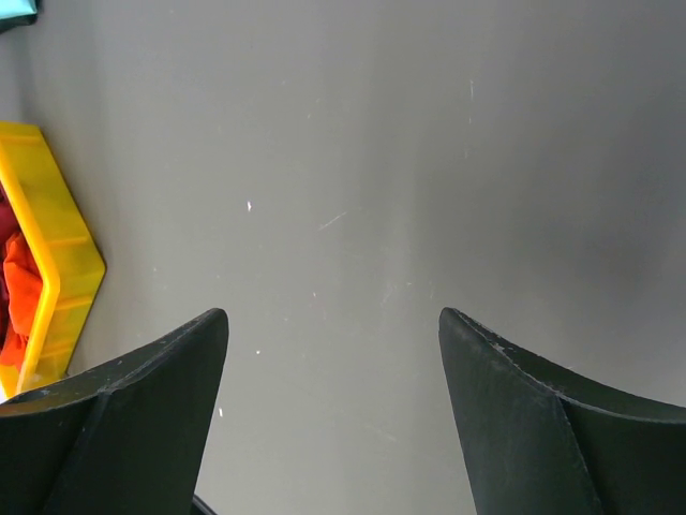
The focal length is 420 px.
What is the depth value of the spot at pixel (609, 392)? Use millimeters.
81 millimeters.
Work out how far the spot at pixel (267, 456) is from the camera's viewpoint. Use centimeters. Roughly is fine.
33 centimeters.
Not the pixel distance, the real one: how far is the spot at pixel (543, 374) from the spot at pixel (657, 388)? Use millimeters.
102 millimeters.
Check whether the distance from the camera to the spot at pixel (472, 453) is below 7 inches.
Yes.
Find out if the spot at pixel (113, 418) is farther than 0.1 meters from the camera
No.
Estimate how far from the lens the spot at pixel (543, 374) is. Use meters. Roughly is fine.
0.09 meters.
